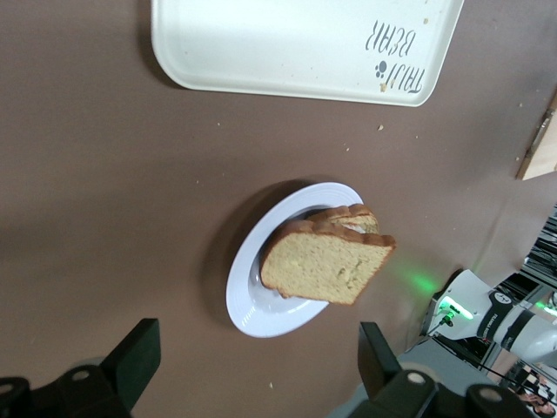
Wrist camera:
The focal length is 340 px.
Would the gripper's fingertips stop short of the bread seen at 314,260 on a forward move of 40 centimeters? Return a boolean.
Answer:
false
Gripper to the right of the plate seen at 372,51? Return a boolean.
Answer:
false
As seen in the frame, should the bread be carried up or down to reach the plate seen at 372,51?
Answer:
up
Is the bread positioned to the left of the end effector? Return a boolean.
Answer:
false
